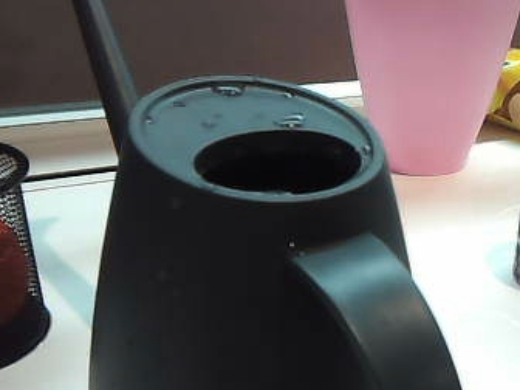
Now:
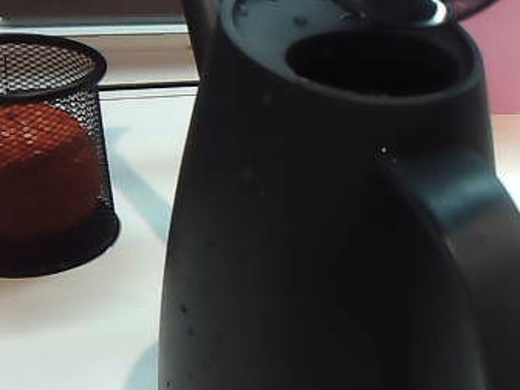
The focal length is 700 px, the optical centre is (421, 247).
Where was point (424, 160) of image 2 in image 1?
[330, 250]
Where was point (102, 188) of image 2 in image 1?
[30, 284]
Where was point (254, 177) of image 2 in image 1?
[168, 278]
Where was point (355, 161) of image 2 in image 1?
[263, 257]
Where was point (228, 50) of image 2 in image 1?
[137, 160]
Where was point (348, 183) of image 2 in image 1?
[259, 278]
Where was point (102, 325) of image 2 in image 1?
out of view
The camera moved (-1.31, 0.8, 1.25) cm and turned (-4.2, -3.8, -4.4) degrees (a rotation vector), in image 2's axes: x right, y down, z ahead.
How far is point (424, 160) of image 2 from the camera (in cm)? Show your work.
Match in image 1: (330, 250)
Lens distortion: small
Corrected for the turn = (330, 250) rotated by (4.2, 3.8, 4.4) degrees = (379, 194)
Disparity in x = 379 - 424 = -45 px
Pixels from centre = 379 - 421 = -42 px
Depth = (focal length * move right - pixels from centre * move ahead) / disparity = (700 * (-1.31) - (-42) * 1.25) / (-45) = (-917 - (-52.5)) / (-45) = -864.5 / (-45) = 19.2 cm
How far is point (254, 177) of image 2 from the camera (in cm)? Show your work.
Match in image 1: (168, 278)
Lens distortion: small
Corrected for the turn = (168, 278) rotated by (4.2, 3.8, 4.4) degrees = (220, 209)
Disparity in x = 220 - 254 = -34 px
Pixels from centre = 220 - 421 = -201 px
Depth = (focal length * move right - pixels from centre * move ahead) / disparity = (700 * (-1.31) - (-201) * 1.25) / (-34) = (-917 - (-251.25)) / (-34) = -665.75 / (-34) = 19.6 cm
